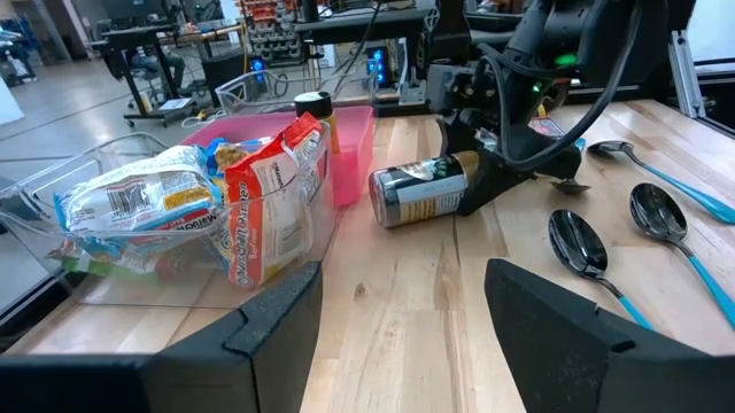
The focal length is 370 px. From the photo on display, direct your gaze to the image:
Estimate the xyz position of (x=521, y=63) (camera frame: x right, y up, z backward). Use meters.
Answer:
(0.130, 0.127, -0.318)

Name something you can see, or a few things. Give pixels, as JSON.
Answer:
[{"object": "clear bin", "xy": [69, 246]}]

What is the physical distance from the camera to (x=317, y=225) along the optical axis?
34.3cm

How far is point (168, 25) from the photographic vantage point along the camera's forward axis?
144.63 inches

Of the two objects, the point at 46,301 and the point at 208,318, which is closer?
the point at 208,318

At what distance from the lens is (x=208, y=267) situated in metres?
0.324

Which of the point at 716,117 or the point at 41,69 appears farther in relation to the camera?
the point at 41,69

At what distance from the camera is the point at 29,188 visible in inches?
12.64

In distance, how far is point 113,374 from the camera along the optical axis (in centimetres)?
3.6

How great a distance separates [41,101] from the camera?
4674mm

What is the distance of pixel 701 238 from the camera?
32.3 cm

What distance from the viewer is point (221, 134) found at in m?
0.599

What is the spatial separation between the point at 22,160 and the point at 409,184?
449.1cm

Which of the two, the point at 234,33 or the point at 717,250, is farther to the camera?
the point at 234,33

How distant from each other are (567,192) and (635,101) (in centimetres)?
37.4

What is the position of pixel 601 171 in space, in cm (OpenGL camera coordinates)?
(27.4, 4.6, -43.9)

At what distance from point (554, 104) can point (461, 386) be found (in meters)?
0.494

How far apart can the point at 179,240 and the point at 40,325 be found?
0.157m
